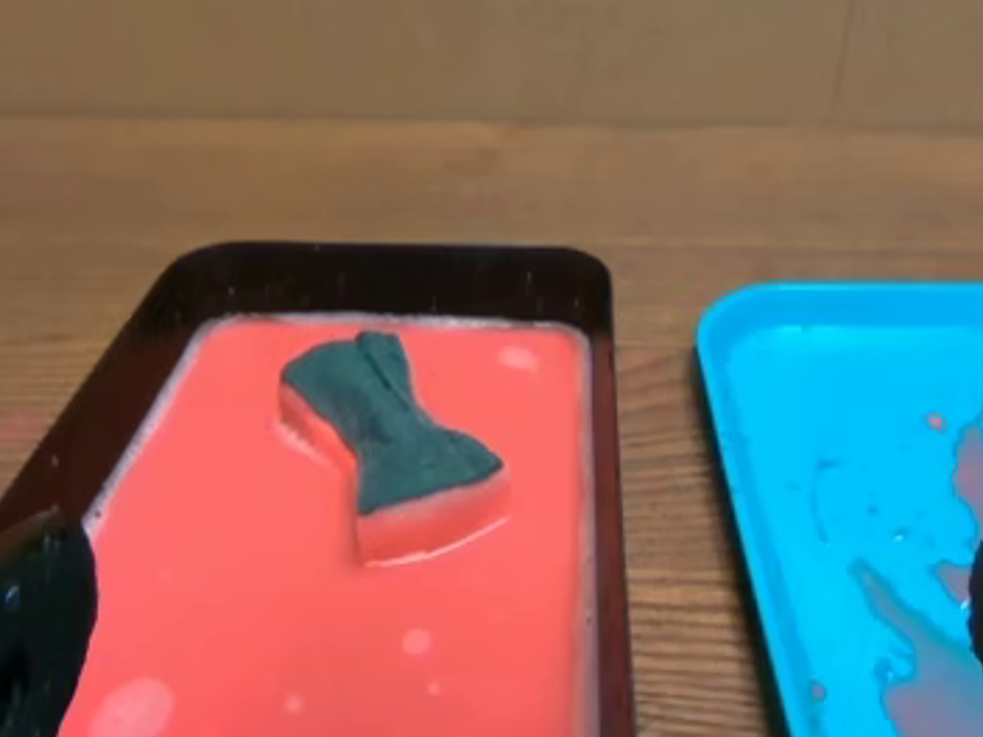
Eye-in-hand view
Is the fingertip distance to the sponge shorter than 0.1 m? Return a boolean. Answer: False
